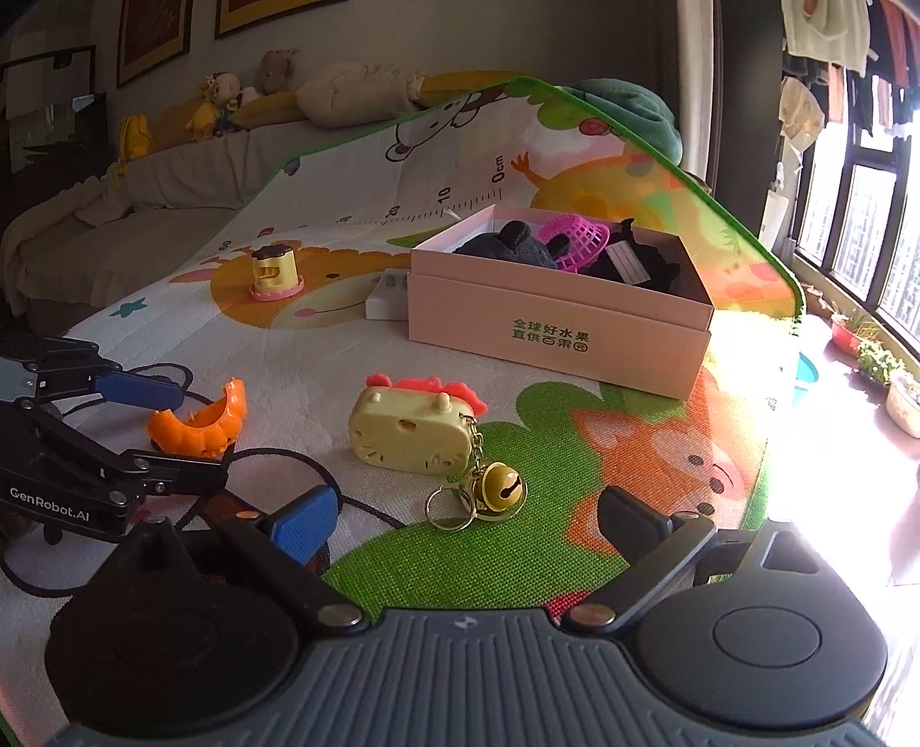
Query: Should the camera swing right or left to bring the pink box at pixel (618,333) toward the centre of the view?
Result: right
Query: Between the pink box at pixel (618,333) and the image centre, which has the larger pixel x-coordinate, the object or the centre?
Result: the object
